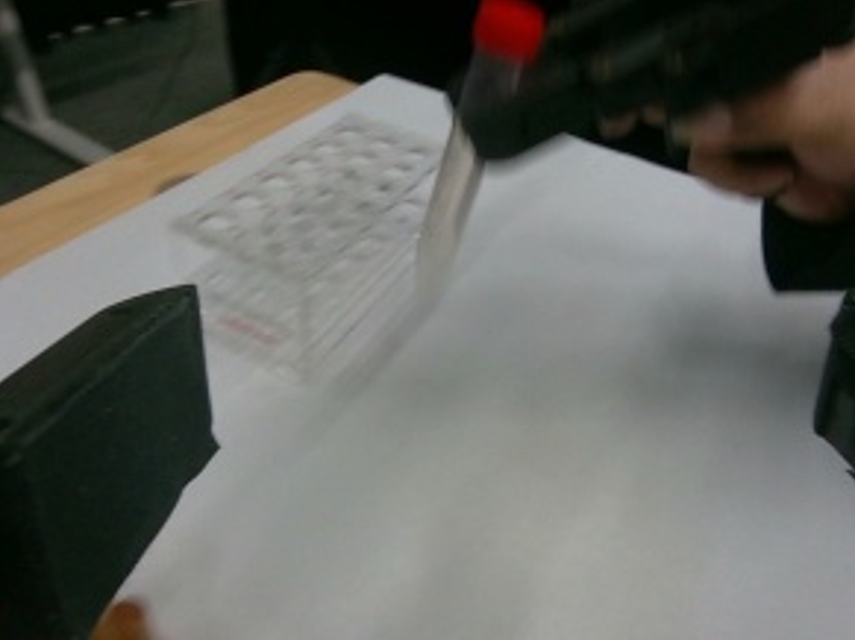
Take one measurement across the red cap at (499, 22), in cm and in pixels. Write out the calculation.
Actual size ≈ 2.1 cm
Edge pixels: (476, 16), (541, 34)
Size in the image = sqrt((541 - 476)^2 + (34 - 16)^2) = 67 px
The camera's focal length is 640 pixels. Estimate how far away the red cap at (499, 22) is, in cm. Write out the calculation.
Depth = focal length * actual size / size in the image = 640 * 2.1 / 67 = 20.1 cm
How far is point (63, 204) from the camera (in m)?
0.467
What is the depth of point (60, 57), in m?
2.018
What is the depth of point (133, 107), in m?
1.808
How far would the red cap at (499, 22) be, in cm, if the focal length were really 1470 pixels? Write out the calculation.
Depth = focal length * actual size / size in the image = 1470 * 2.1 / 67 = 46.1 cm
